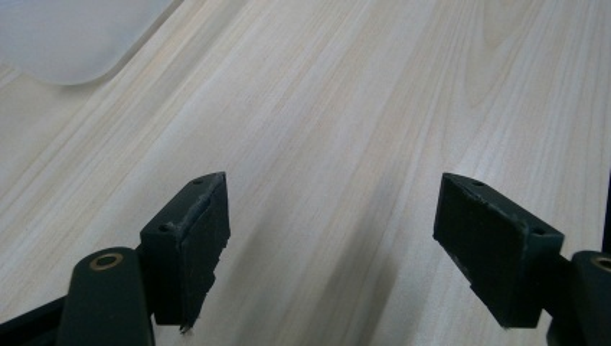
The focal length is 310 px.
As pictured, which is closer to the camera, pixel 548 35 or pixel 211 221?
pixel 211 221

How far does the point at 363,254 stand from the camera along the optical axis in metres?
0.126

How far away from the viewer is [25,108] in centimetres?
13.9

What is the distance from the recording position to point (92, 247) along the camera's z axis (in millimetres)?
120

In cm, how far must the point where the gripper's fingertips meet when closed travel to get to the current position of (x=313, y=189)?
2.2

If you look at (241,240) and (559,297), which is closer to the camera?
(559,297)

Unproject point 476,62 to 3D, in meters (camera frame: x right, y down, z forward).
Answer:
(0.091, -0.059, 0.166)

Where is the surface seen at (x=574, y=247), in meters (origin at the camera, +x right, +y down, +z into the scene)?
(0.114, 0.031, 0.132)

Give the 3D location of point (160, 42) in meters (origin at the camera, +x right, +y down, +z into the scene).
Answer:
(-0.073, -0.066, 0.157)

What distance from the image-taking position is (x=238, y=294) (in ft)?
0.384

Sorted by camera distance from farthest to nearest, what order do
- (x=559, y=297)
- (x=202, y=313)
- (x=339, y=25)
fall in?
(x=339, y=25) → (x=202, y=313) → (x=559, y=297)

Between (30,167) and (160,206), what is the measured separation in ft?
0.190

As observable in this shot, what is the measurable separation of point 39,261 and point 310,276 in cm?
10.2

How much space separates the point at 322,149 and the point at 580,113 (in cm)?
13.5

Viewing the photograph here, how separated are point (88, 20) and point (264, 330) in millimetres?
171

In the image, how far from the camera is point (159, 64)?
0.501 feet

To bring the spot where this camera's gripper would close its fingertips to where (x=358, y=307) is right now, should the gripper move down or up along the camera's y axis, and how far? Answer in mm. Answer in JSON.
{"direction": "down", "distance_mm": 43}

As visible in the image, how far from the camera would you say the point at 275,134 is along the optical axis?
0.143 metres

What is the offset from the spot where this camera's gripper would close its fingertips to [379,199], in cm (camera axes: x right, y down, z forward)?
(2.2, 0.4, 2.1)

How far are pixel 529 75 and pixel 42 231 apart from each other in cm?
23.8

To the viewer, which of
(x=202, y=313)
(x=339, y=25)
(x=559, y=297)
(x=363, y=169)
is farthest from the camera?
(x=339, y=25)

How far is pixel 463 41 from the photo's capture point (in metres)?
0.171

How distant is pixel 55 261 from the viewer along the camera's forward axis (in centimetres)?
11.7

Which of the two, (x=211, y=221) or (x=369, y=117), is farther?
(x=369, y=117)

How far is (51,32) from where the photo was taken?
0.153m

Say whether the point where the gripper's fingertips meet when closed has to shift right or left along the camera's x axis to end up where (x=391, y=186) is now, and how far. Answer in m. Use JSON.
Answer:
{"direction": "right", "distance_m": 0.028}

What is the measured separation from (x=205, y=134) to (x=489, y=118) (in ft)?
0.448
